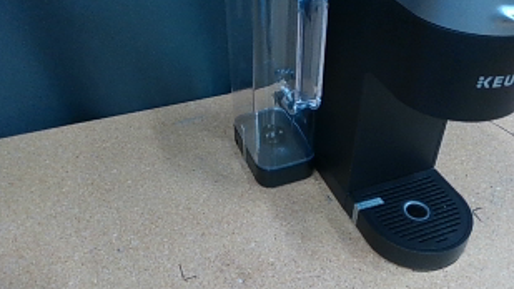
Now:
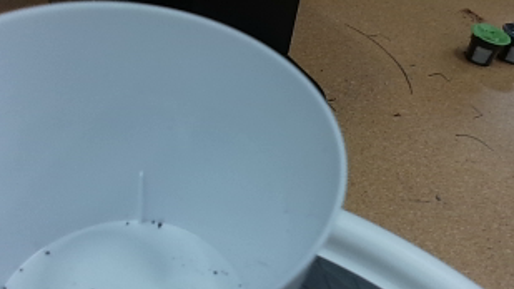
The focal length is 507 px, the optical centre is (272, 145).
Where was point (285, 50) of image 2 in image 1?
[431, 165]
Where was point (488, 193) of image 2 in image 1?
out of view
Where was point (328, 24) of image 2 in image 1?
[471, 122]
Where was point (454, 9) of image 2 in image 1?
out of view
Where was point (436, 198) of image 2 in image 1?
out of view
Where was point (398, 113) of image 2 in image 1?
out of view
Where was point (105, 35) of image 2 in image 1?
out of view
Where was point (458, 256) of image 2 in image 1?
out of view
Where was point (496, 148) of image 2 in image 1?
out of view
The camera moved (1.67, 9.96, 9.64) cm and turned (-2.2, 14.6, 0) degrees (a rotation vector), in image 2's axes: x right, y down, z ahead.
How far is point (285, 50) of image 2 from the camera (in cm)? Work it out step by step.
Match in image 1: (431, 165)
Lens distortion: small
With the camera's turn undone = (431, 165) rotated by (2.2, -14.6, 0) degrees = (297, 145)
Disparity in y = 145 − 50 = 95 px
Pixels from centre = 145 − 145 = 0 px
Depth = (focal length × move down − pixels from centre × move ahead) / disparity = (507 × 9.96 − 0 × 9.64) / 95 = (5049.72 − 0) / 95 = 5049.72 / 95 = 53.2 cm
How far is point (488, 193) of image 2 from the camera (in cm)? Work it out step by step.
Match in image 1: out of view, so can't triangulate
Estimated depth ≈ 47.7 cm
